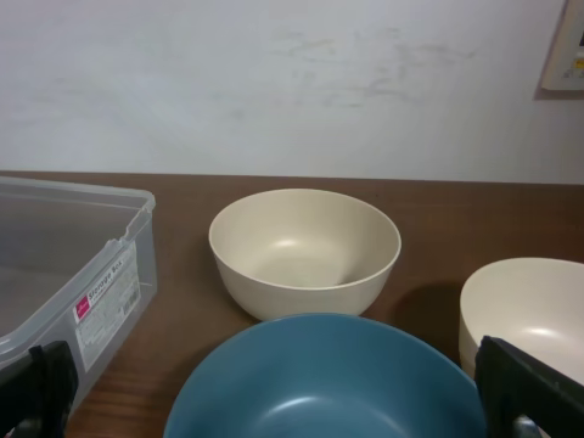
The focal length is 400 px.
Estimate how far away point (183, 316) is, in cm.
35.5
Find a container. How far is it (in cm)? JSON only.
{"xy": [48, 239], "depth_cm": 37.7}
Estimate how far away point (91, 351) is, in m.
0.265
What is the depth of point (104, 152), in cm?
63.8
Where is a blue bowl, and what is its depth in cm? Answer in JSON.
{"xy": [326, 376], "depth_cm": 26.4}
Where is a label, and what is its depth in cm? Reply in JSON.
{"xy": [102, 309], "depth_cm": 26.9}
